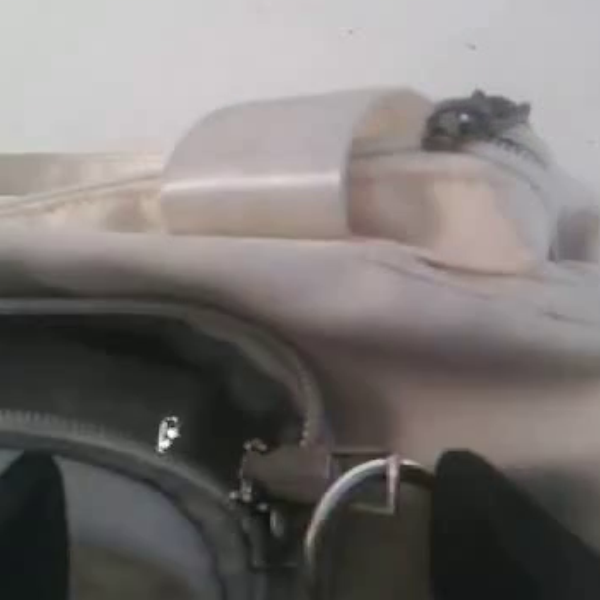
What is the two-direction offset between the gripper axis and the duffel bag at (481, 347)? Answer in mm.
right 34; up 23

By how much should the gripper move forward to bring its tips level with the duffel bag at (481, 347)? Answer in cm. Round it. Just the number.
1

